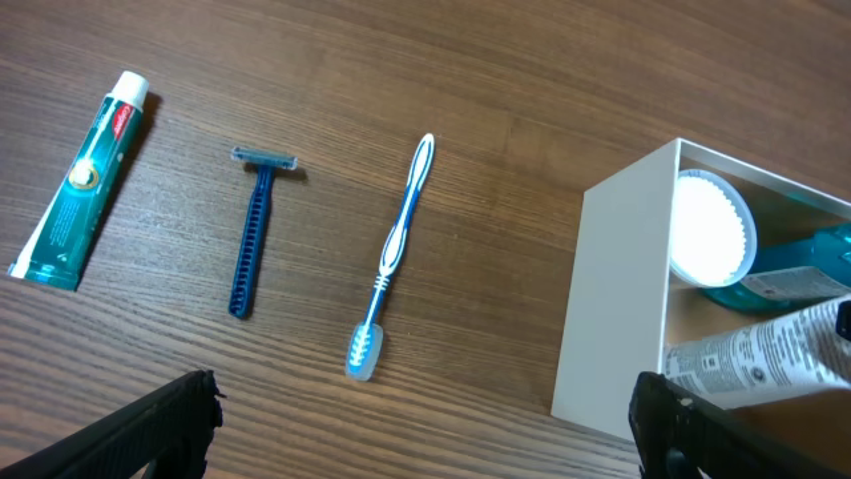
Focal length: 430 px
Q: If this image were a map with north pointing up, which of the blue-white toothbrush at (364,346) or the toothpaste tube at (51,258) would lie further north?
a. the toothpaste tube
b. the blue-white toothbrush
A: a
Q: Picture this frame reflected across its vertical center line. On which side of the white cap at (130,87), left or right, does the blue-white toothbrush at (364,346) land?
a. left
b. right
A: a
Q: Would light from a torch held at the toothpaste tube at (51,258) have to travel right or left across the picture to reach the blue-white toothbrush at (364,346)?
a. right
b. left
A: a
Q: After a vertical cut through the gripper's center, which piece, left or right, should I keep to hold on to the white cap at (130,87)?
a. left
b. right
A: a
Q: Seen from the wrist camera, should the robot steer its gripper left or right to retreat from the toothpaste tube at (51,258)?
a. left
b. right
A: b
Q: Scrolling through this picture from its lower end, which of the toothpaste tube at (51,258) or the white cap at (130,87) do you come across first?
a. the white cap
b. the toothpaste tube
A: b
